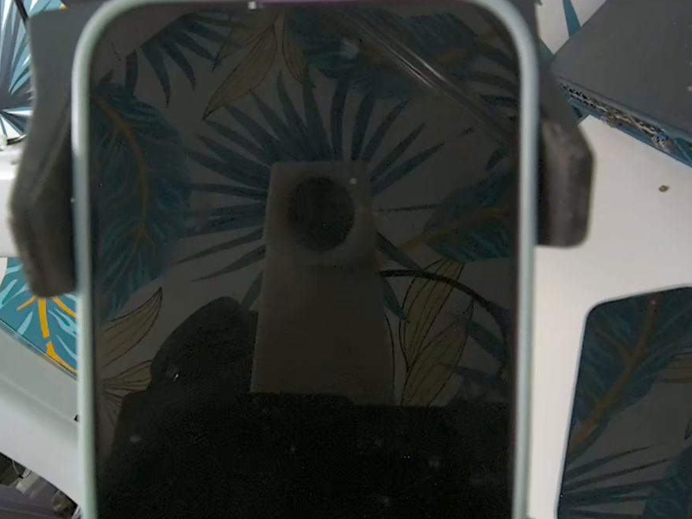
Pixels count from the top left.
Prompt: What's the camera's distance to the point at (x=223, y=466)? In mm, please. Roughly is fine. Digits only.
Response: 84

Prompt: For the log: distance between the point at (x=431, y=272) and the point at (x=421, y=168)? In mm, please. Roughly is fine. Digits only.
Response: 15

Prompt: Between the point at (x=527, y=273) and the point at (x=122, y=353), what's the distance? In mm, please. Roughly is fine. Digits only.
Response: 65

